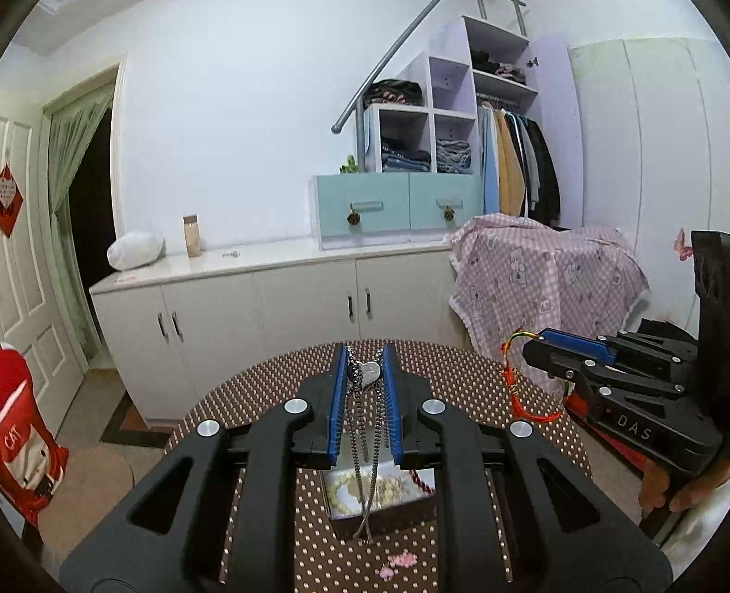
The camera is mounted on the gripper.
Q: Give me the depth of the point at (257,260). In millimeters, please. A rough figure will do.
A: 1005 mm.
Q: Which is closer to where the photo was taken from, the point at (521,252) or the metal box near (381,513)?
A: The metal box near (381,513).
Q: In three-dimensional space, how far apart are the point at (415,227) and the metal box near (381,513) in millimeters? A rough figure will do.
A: 1083 mm.
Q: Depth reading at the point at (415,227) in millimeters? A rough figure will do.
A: 1143 mm.
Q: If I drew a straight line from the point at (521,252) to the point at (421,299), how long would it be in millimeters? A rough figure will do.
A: 454 mm.
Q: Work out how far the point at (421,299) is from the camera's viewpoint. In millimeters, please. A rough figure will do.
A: 1143 mm.
